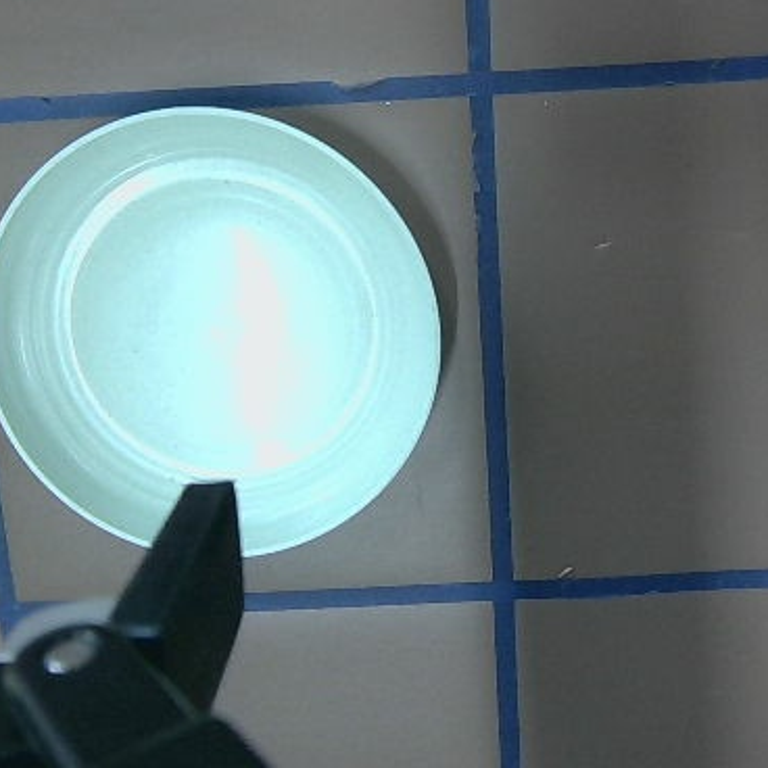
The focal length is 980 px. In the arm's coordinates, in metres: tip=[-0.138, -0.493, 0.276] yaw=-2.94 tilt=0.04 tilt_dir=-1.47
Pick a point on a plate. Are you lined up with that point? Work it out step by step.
Plate: at (205, 307)
Where the gripper would land: (499, 247)
Gap right in the image: about -0.131 m
Gap up in the image: about -0.024 m
Image right, in the arm's axes = (cos(yaw), sin(yaw)) = (cos(-2.94), sin(-2.94)) = (-0.980, -0.200)
Image up, in the arm's axes = (-sin(yaw), cos(yaw)) = (0.200, -0.980)
Move = gap right * image right + gap up * image up = -0.131 * (-0.980, -0.200) + (-0.024) * (0.200, -0.980) = (0.124, 0.050) m
Target = tip + move = (-0.138, -0.493) + (0.124, 0.050) = (-0.014, -0.443) m
Length of the move = sqrt(0.124^2 + 0.050^2) = 0.134 m
Lined up (within 0.02 m)? 0.134 >= 0.02, so no
